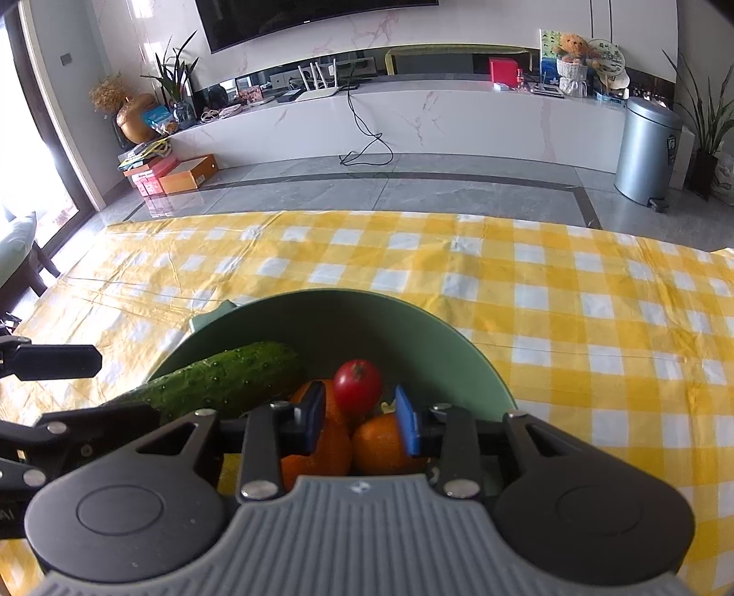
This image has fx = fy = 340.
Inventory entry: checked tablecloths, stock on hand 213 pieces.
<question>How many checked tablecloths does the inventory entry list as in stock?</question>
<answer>The entry lists 213 pieces in stock.</answer>
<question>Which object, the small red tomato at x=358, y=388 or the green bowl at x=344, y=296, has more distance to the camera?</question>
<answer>green bowl</answer>
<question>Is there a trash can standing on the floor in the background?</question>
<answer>Yes, a grey cylindrical bin stands on the floor at the right.</answer>
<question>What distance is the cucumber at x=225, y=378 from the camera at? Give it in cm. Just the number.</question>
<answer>16.1</answer>
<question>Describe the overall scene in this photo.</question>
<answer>A dark gripper reaches over a green bowl of produce on a table with a yellow and white checked cloth. Behind the table is a bright living room with a grey tiled floor, a long white marble-look ledge holding various items, and a dark screen on the wall. Potted plants stand on both sides of the room.</answer>
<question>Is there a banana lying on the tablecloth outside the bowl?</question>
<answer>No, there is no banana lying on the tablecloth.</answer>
